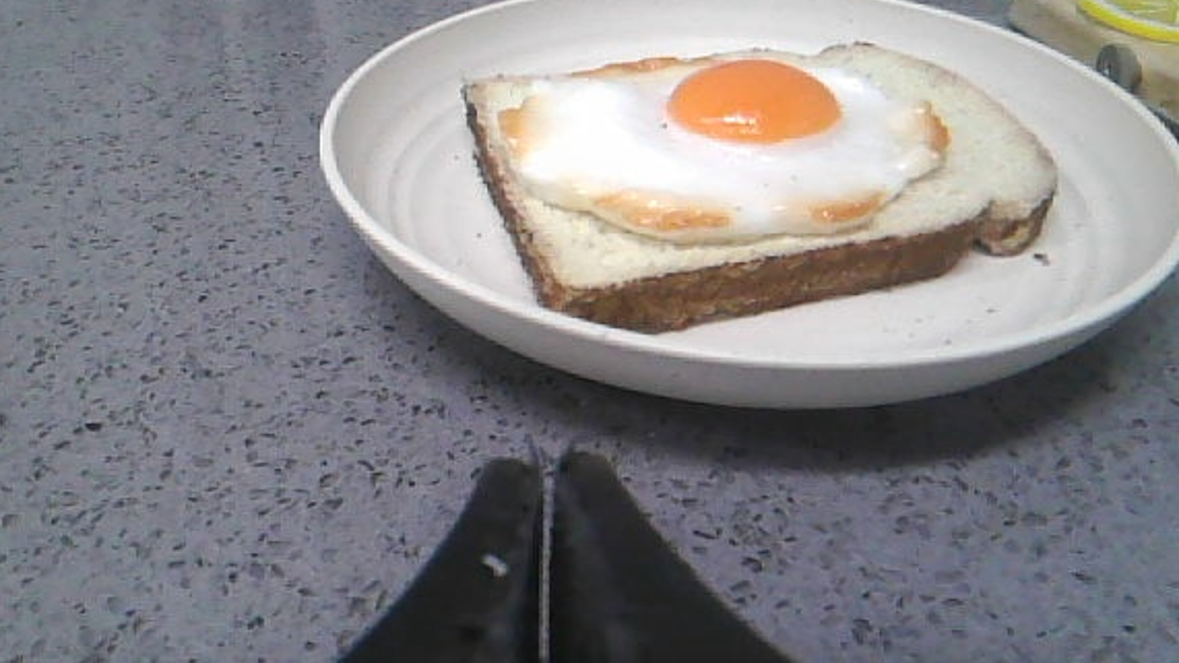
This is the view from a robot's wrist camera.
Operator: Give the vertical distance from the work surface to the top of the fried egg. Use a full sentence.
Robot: Measured up from the work surface, the highest point of the fried egg is at 3.1 centimetres.
